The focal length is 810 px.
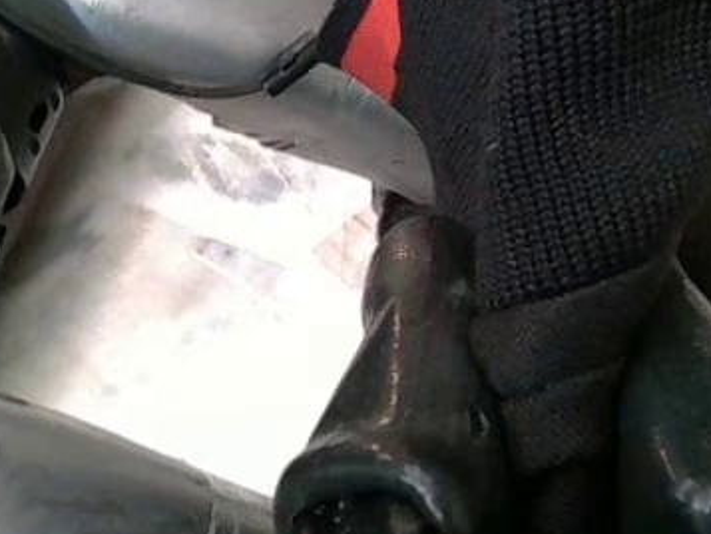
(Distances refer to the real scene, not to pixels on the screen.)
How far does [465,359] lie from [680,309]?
19 mm

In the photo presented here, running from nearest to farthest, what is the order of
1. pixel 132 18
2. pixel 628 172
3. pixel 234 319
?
pixel 628 172
pixel 132 18
pixel 234 319

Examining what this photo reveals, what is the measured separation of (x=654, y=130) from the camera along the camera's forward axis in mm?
60

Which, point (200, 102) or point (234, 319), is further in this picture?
point (234, 319)

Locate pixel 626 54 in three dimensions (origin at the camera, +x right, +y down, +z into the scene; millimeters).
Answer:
(21, -16, 59)

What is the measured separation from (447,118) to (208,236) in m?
0.960

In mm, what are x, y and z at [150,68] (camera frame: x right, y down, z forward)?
(-79, -77, 316)

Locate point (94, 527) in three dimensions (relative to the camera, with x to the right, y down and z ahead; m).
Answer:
(-0.093, 0.094, 0.306)

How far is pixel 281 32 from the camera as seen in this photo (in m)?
0.324

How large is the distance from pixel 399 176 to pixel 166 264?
0.680 m

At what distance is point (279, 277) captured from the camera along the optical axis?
97.7 cm

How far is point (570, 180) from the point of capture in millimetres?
61

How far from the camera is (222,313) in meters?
0.985

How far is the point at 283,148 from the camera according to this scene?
372 millimetres

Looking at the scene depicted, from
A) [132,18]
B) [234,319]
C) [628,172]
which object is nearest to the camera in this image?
[628,172]

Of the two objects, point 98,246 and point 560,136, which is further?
point 98,246

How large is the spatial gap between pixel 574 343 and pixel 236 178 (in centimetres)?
100.1

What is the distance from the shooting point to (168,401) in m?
0.970

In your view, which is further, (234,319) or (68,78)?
(234,319)

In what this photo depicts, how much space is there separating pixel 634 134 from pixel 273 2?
28.4 cm

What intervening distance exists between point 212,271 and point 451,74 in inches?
37.15

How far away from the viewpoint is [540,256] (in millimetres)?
63

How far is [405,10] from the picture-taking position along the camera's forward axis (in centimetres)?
8.7
